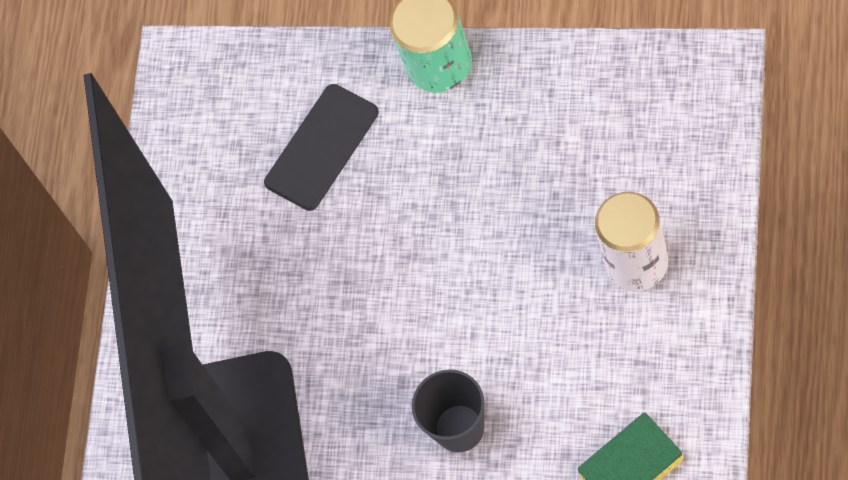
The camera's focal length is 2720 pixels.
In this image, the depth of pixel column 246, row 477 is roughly 283 centimeters.
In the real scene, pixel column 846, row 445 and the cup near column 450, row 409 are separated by 87 centimeters, point to point.
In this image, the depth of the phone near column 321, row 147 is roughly 297 centimeters.
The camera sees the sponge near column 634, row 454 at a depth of 277 centimeters.
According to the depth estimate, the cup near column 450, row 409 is 284 centimeters from the camera.
